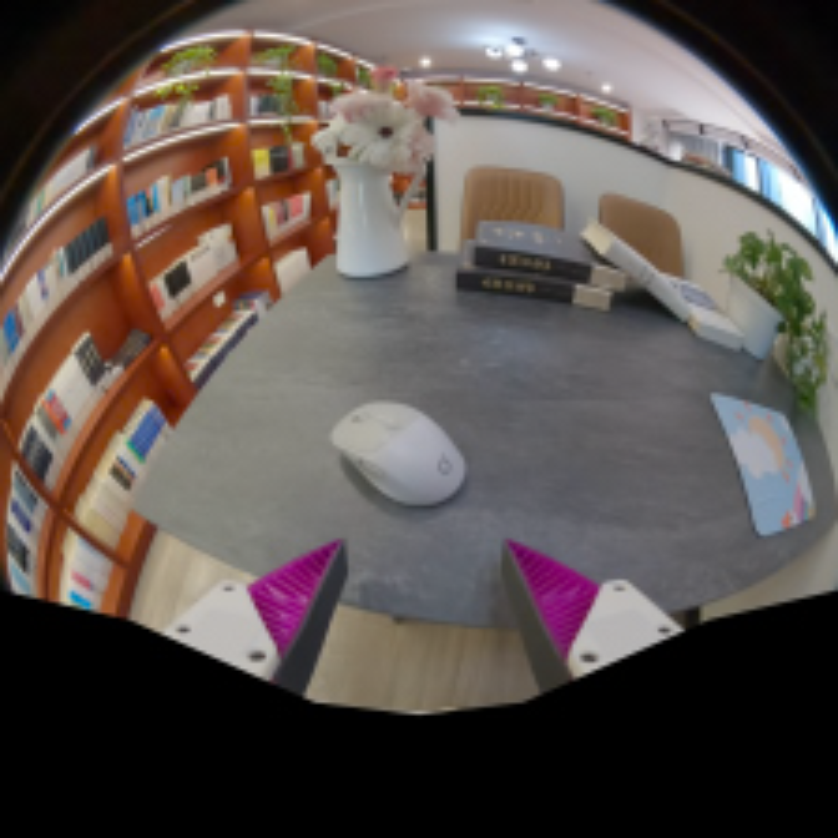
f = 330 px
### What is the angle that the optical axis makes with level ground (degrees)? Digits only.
48

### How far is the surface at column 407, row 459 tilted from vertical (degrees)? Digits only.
59

